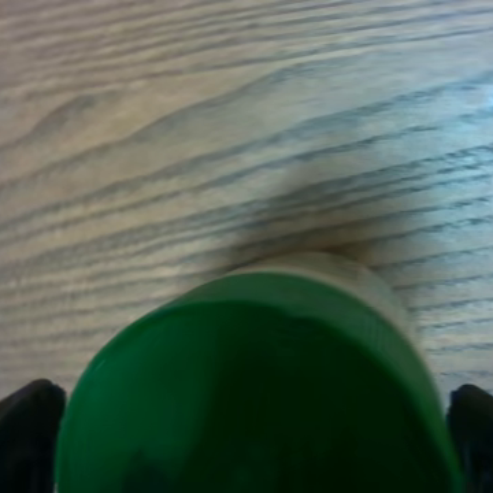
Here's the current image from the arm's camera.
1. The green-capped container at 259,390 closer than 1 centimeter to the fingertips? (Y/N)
N
